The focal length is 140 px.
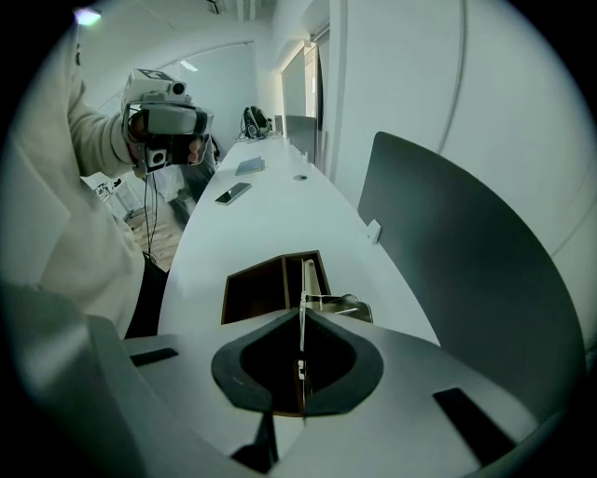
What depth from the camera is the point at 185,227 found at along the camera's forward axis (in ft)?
2.769

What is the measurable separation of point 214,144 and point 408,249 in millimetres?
3008

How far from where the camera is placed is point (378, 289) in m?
0.279

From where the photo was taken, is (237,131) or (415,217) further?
(237,131)

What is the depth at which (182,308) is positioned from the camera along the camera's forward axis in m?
0.251

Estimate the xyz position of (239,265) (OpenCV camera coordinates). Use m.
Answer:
(-0.152, 0.065, 0.330)

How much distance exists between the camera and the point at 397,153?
21.4 cm

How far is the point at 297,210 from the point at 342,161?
0.388 m

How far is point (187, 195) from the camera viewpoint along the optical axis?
0.717 m

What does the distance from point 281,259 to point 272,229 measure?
223mm

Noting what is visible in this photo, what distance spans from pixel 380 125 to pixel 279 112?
8.394ft

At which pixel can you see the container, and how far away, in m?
[253,290], 0.260 m

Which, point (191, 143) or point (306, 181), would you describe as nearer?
point (191, 143)

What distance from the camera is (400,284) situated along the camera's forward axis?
28.1 centimetres

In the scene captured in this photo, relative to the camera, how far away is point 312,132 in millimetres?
607

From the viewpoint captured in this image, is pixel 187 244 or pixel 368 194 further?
pixel 187 244

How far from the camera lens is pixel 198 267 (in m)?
0.325

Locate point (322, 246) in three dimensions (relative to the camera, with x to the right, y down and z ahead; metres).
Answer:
(0.058, 0.017, 0.365)
